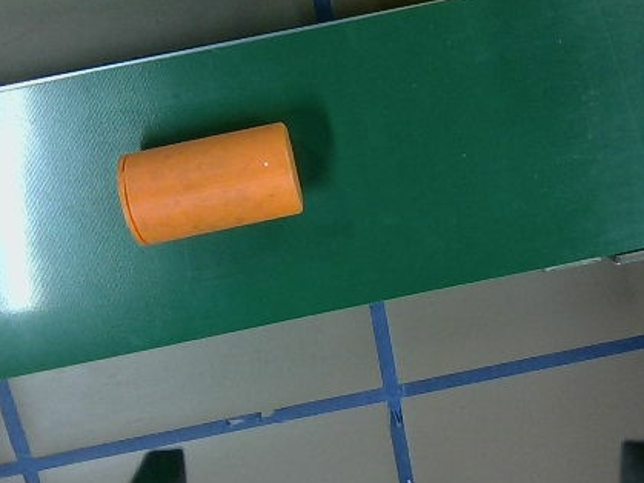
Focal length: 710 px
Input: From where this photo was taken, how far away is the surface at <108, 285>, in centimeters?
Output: Close to 38.1 cm.
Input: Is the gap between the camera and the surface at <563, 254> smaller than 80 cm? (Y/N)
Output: Y
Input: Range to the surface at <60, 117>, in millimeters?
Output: 357 mm, roughly.
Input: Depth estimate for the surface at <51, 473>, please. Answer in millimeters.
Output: About 487 mm from the camera.
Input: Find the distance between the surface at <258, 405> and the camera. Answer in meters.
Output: 0.478 m or so.
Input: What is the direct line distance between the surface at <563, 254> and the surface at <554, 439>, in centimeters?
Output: Looks like 17.3 cm.
